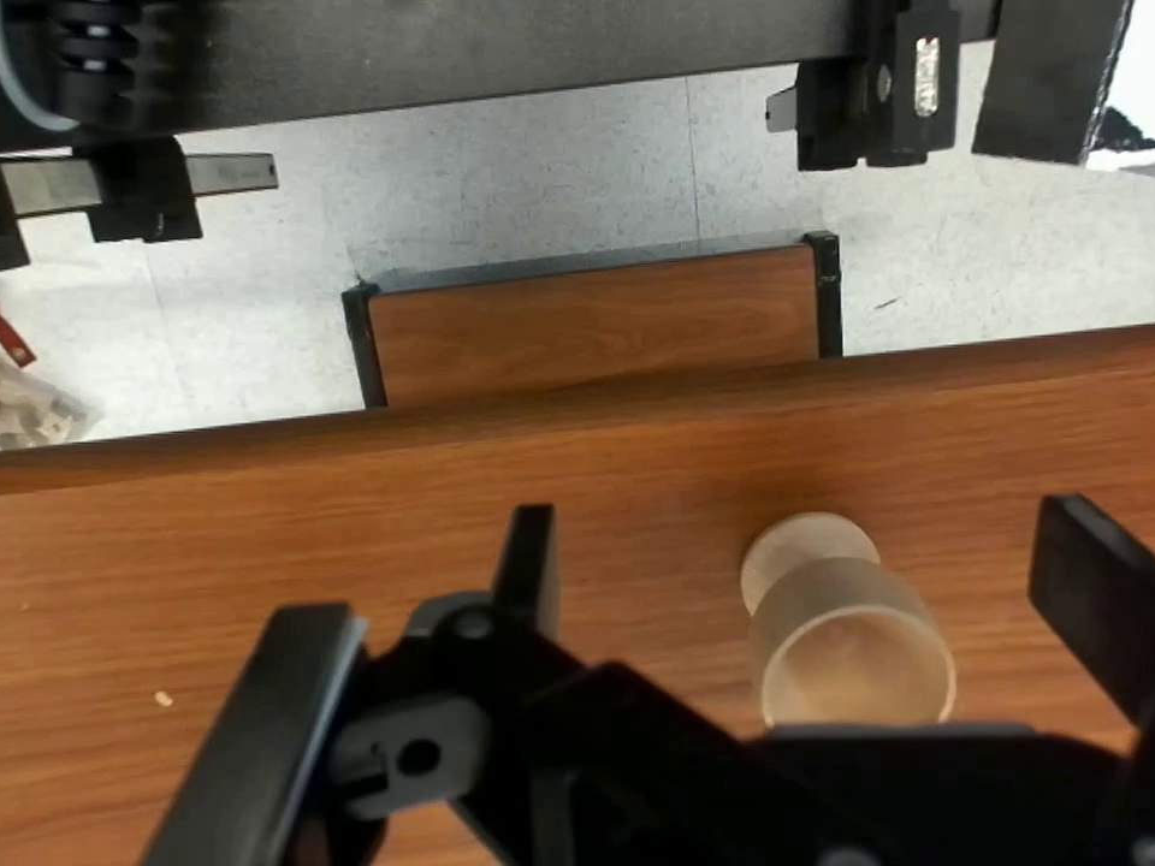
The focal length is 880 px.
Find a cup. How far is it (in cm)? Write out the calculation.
Location: (842, 620)
Opposite edges: (748, 637), (928, 609)
Apparent span = sqrt((928 - 748)^2 + (637 - 609)^2) = 182 px
Real span ≈ 4.3 cm
Distance from the camera = focal length * real span / apparent span = 880 * 4.3 / 182 = 20.8 cm
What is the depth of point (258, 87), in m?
0.26
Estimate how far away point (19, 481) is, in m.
0.26
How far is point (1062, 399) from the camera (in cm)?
24.8
